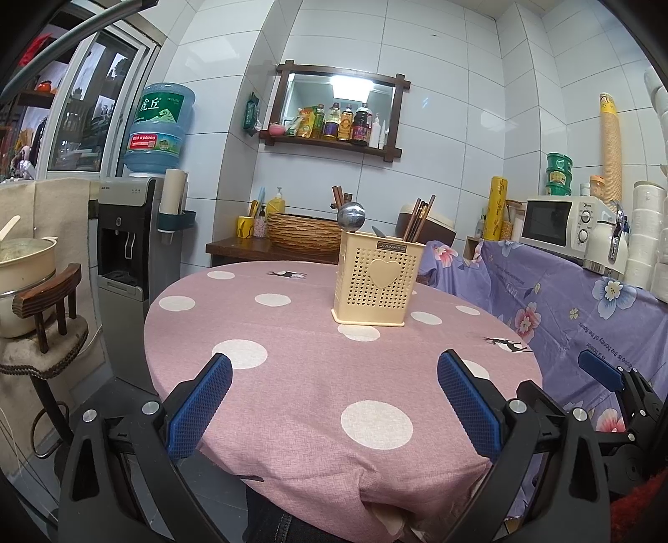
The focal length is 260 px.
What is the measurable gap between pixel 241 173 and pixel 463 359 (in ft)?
4.03

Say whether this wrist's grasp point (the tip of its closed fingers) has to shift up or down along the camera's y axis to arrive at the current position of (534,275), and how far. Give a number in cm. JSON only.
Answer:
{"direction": "up", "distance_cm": 5.3}

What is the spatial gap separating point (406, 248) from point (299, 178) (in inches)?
42.41

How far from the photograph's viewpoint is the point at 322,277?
2.379 ft

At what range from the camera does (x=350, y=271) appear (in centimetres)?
41.4

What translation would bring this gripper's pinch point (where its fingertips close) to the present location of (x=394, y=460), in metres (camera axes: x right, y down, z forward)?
(0.050, 0.117, 0.043)

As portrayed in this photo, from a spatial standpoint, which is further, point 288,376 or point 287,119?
point 287,119

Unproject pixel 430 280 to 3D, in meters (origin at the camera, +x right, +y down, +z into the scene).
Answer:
(0.360, 0.002, 0.923)

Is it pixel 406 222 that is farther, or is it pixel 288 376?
pixel 406 222

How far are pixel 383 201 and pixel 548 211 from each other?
2.859 ft

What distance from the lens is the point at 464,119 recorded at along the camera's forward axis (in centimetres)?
119.0

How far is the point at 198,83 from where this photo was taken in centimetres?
80.9

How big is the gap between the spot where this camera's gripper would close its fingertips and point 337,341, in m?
0.25

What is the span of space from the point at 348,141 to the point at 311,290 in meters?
0.96

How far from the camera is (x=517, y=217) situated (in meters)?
1.04

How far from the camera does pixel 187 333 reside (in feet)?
1.03

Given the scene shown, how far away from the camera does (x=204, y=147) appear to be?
900mm

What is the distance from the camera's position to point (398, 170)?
129.5 cm

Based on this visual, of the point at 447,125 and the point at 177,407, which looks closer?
the point at 177,407

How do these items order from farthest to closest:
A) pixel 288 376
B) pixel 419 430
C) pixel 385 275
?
1. pixel 385 275
2. pixel 288 376
3. pixel 419 430

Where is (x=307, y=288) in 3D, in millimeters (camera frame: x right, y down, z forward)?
(-63, 19, 600)

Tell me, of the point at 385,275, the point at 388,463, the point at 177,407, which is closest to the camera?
the point at 177,407

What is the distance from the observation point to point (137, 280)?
77.5 centimetres

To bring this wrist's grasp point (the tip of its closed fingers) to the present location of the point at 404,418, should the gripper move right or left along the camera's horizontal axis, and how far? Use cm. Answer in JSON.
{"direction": "right", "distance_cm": 7.1}

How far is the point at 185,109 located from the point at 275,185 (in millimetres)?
673

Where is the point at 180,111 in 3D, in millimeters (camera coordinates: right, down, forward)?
(-617, -677, 724)

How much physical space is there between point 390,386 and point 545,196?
1135mm
